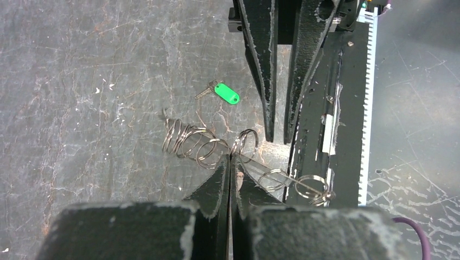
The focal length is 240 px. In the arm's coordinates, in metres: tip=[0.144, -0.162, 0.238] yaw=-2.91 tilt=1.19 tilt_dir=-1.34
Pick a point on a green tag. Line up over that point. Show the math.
Green tag: at (222, 90)
Spot straight below the gripper: (231, 187)
Offset right in the image ~ -0.015 m
Offset up in the image ~ 0.166 m
Image right, in the arm's axes = (cos(yaw), sin(yaw)) = (cos(-2.91), sin(-2.91)) = (-0.973, -0.230)
Image up, in the arm's axes = (-sin(yaw), cos(yaw)) = (0.230, -0.973)
Move = offset right * image right + offset up * image up = -0.015 * (-0.973, -0.230) + 0.166 * (0.230, -0.973) = (0.053, -0.158) m
Goal = tip + move = (0.144, -0.162) + (0.053, -0.158) = (0.197, -0.320) m
Length of the move = sqrt(0.053**2 + (-0.158)**2) = 0.167 m
Already lined up (within 0.02 m)? 0.167 >= 0.02, so no
